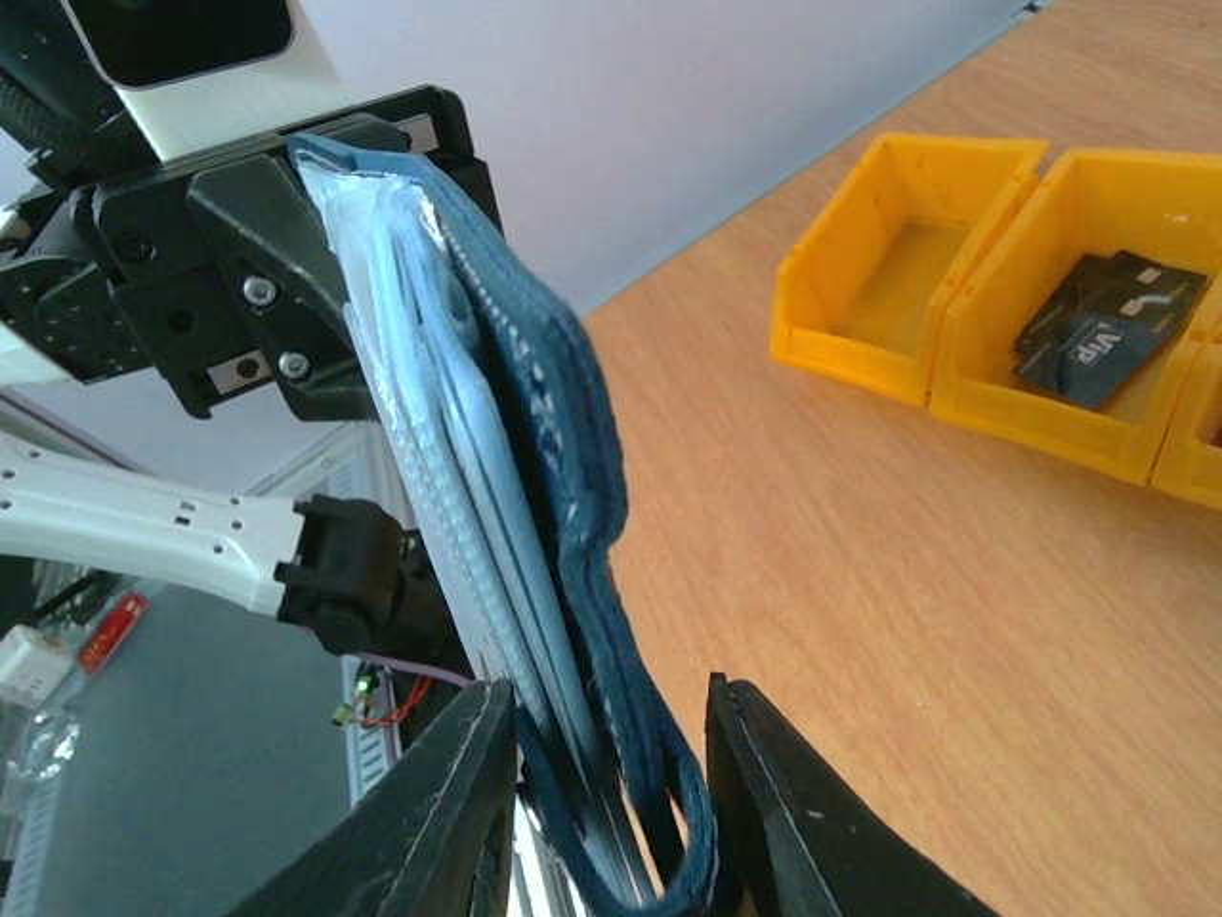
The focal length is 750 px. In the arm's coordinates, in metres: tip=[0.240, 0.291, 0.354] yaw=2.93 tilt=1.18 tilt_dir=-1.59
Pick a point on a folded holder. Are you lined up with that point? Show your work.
Folded holder: pixel (554, 554)
Going straight down, the gripper lands at: (610, 719)
Offset right in the image ~ 0.002 m
Offset up in the image ~ 0.013 m
Image right, in the arm's axes = (cos(yaw), sin(yaw)) = (cos(2.93), sin(2.93)) = (-0.978, 0.210)
Image up, in the arm's axes = (-sin(yaw), cos(yaw)) = (-0.210, -0.978)
Move = offset right * image right + offset up * image up = 0.002 * (-0.978, 0.210) + 0.013 * (-0.210, -0.978) = (-0.005, -0.012) m
New position = tip + move = (0.240, 0.291) + (-0.005, -0.012) = (0.235, 0.279) m
Distance to move = sqrt((-0.005)**2 + (-0.012)**2) = 0.013 m
Lined up (within 0.02 m)? 0.013 < 0.02, so yes
